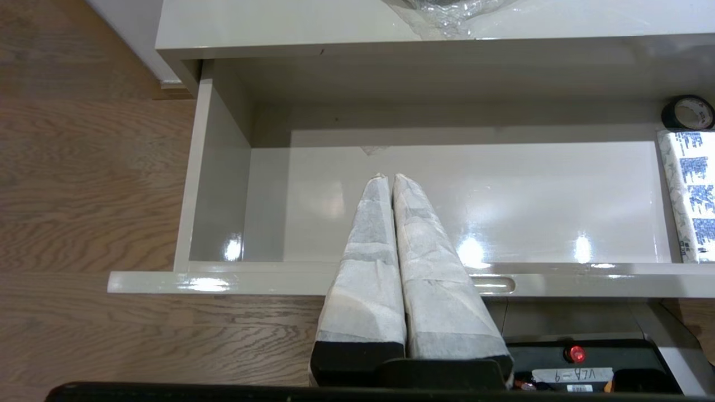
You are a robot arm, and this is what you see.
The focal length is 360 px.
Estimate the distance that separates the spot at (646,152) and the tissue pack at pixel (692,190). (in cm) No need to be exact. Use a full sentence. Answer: The vector from the spot at (646,152) to the tissue pack at pixel (692,190) has a length of 8 cm.
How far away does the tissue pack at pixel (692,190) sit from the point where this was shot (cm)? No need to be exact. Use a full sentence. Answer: The photo places the tissue pack at pixel (692,190) at a depth of 49 cm.
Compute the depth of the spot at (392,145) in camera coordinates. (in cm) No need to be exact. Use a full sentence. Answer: Seen from the camera, the spot at (392,145) lies at a depth of 57 cm.
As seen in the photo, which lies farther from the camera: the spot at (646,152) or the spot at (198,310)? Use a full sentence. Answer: Ranking the spot at (646,152) and the spot at (198,310) by depth, the farther comes out as the spot at (198,310).
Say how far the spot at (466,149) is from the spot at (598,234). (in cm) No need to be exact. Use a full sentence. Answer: The 3D distance between the spot at (466,149) and the spot at (598,234) comes to 22 cm.
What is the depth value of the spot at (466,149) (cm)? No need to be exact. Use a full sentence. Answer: The estimated depth of the spot at (466,149) from the camera is 56 cm.
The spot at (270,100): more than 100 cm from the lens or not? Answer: No.
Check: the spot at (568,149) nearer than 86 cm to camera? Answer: Yes.
